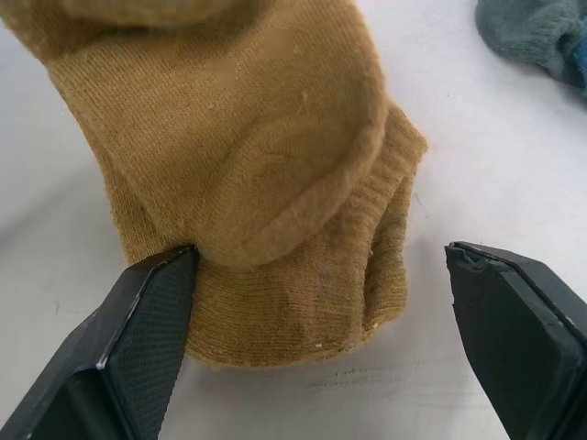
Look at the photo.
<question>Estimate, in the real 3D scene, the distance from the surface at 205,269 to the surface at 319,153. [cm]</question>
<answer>Around 4.3 centimetres</answer>
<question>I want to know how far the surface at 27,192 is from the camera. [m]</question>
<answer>Around 0.110 metres</answer>
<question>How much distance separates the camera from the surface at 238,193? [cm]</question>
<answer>Around 8.8 centimetres</answer>
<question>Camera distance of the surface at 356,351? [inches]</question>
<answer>Around 4.0 inches</answer>
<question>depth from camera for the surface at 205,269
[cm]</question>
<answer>Around 9.6 centimetres</answer>
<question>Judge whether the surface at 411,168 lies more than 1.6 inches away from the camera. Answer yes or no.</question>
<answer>Yes</answer>
